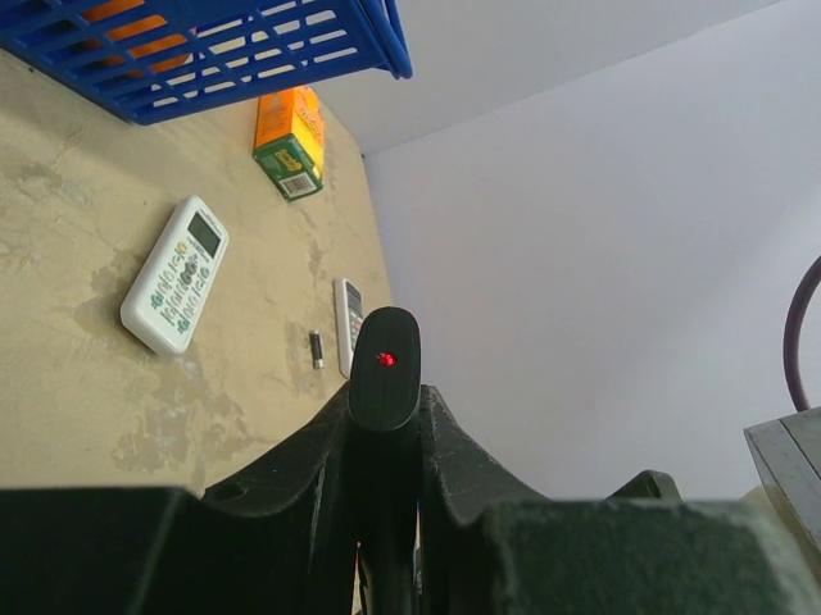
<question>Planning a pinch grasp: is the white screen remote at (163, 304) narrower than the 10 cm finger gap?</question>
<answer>yes</answer>
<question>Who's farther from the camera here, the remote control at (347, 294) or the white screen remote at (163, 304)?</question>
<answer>The remote control lies farther out.</answer>
